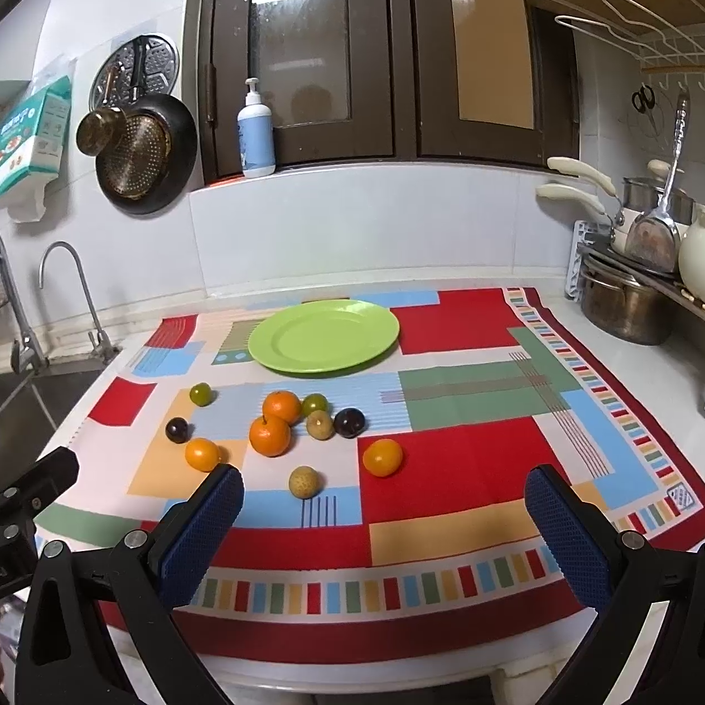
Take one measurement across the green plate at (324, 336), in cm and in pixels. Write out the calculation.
True size ~ 21.6 cm
Edges: (248, 349), (399, 323)
Apparent size = sqrt((399 - 248)**2 + (349 - 323)**2) = 153 px
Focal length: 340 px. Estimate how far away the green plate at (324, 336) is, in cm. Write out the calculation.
Depth = focal length * true size / apparent size = 340 * 21.6 / 153 = 48.0 cm
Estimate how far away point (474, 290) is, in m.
0.60
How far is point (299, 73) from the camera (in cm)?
44.2
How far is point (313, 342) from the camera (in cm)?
48.2
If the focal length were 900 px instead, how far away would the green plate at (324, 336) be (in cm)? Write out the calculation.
Depth = focal length * true size / apparent size = 900 * 21.6 / 153 = 127.1 cm
